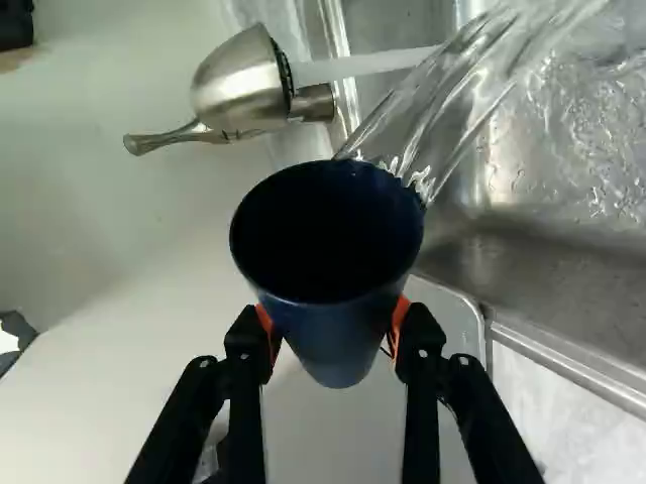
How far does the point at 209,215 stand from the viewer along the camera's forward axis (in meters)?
0.419

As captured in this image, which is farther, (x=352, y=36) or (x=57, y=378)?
(x=57, y=378)

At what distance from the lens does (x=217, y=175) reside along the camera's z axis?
0.411 m

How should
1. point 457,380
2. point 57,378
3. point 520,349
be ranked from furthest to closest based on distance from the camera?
point 57,378, point 520,349, point 457,380

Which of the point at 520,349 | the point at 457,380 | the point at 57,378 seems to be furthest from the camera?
the point at 57,378

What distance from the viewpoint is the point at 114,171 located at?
1.131 feet

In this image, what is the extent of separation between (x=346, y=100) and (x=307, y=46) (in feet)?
0.384

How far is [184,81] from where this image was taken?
0.356m

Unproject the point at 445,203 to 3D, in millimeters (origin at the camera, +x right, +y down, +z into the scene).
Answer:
(209, -89, 444)

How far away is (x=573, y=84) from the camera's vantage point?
0.933ft

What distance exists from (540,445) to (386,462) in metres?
0.194

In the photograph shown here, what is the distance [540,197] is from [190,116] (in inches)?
21.57

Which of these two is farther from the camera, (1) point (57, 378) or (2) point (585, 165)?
(1) point (57, 378)

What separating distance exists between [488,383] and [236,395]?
11.3cm

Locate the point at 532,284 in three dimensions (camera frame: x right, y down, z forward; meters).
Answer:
(0.235, 0.039, 0.281)

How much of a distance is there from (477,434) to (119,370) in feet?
1.780

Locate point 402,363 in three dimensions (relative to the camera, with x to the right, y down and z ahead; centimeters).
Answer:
(3.8, 6.0, 13.0)

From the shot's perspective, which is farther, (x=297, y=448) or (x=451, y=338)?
(x=297, y=448)

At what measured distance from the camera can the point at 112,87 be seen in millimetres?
320

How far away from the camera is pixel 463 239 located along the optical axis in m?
0.404

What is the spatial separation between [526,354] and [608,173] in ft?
0.823

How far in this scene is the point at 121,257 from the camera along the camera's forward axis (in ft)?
1.227

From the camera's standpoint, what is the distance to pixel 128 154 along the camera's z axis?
0.347 metres
